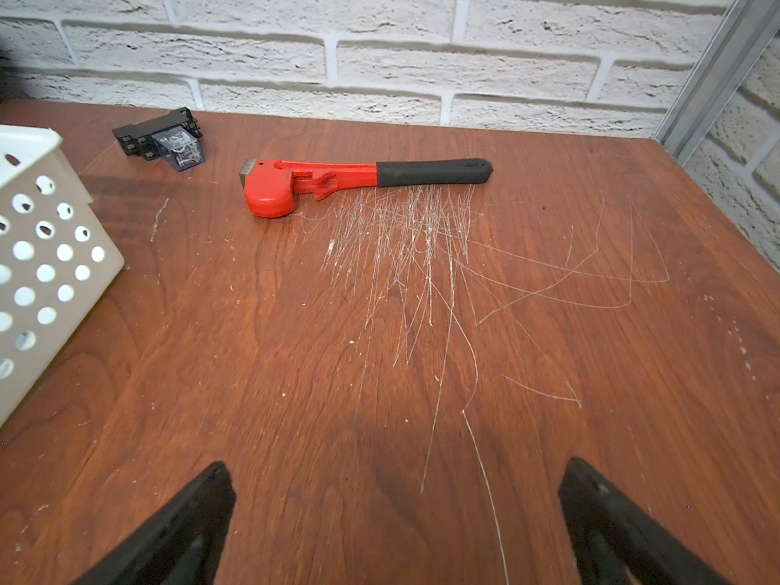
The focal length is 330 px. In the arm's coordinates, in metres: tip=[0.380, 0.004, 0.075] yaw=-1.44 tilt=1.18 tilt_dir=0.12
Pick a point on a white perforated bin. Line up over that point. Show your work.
White perforated bin: at (31, 259)
Going straight down, the gripper lands at: (390, 522)
Gap right in the image ≈ -0.183 m
Gap up in the image ≈ 0.099 m
Image right, in the arm's axes = (cos(yaw), sin(yaw)) = (cos(-1.44), sin(-1.44)) = (0.130, -0.991)
Image up, in the arm's axes = (-sin(yaw), cos(yaw)) = (0.991, 0.130)
Move = gap right * image right + gap up * image up = -0.183 * (0.130, -0.991) + 0.099 * (0.991, 0.130) = (0.074, 0.194) m
Target = tip + move = (0.380, 0.004) + (0.074, 0.194) = (0.454, 0.198) m
Distance to move = sqrt(0.074^2 + 0.194^2) = 0.208 m
Lined up already (within 0.02 m)? 0.208 >= 0.02, so no
